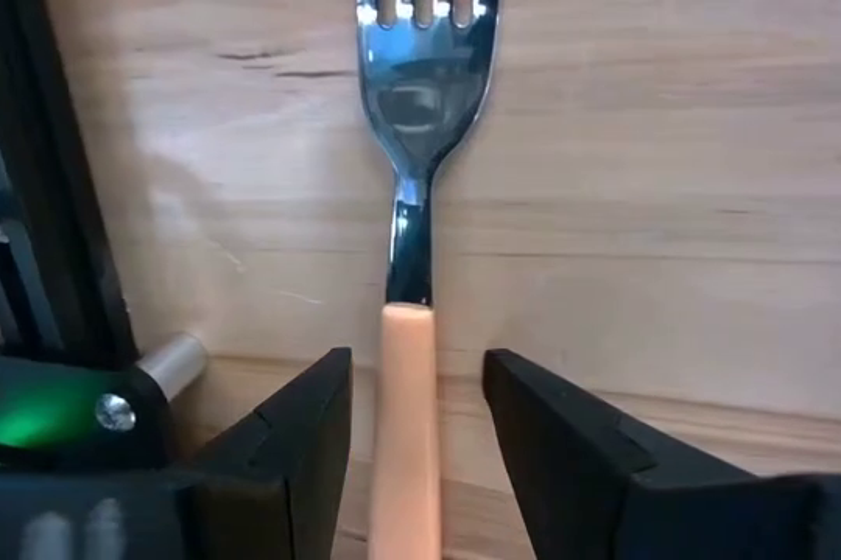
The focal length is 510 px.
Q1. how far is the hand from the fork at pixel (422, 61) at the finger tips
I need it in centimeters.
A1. 6.2 cm from the fingertips.

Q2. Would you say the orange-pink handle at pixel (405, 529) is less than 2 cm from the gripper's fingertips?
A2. No.

